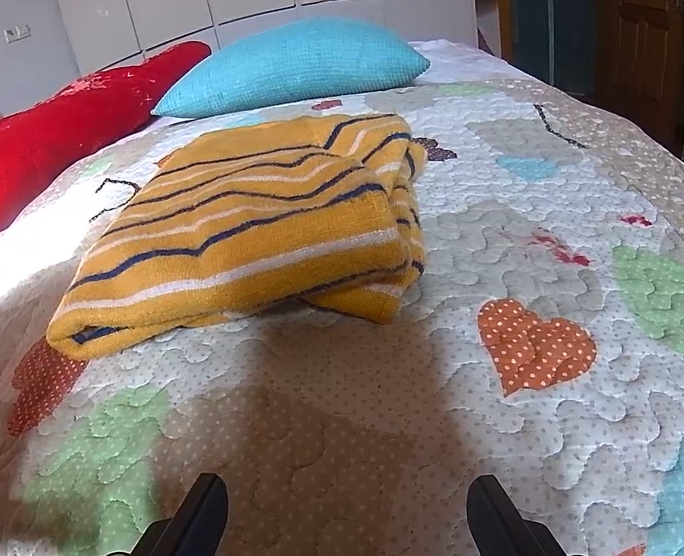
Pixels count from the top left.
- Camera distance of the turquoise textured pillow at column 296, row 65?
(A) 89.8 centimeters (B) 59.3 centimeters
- (B) 59.3 centimeters
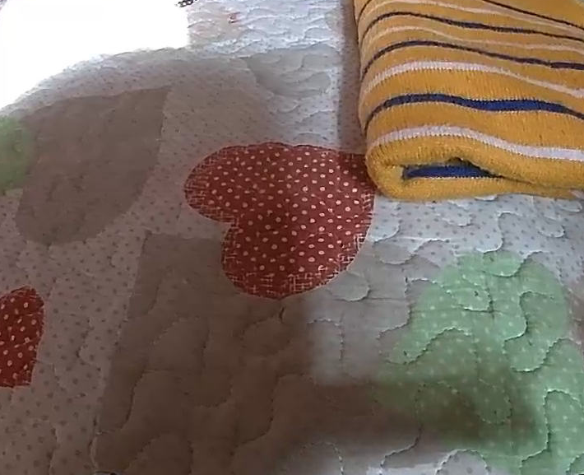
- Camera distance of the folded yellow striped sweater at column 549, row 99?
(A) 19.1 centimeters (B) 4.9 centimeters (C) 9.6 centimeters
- (A) 19.1 centimeters
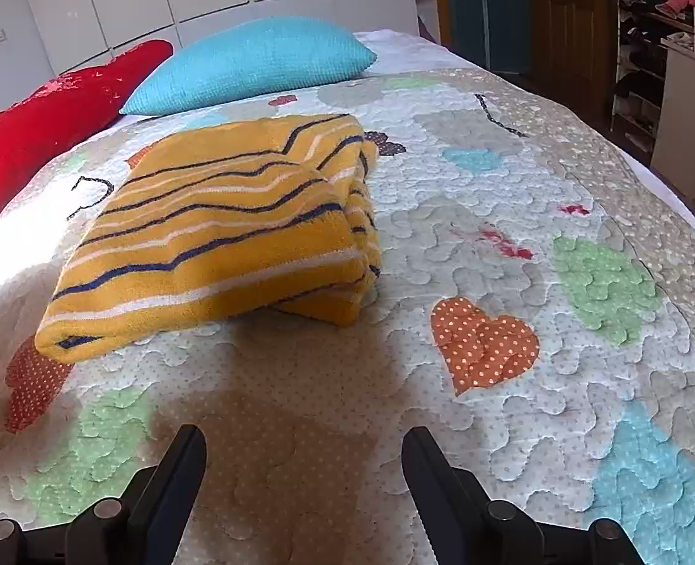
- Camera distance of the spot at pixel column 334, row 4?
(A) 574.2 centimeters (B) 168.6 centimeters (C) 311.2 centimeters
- (B) 168.6 centimeters
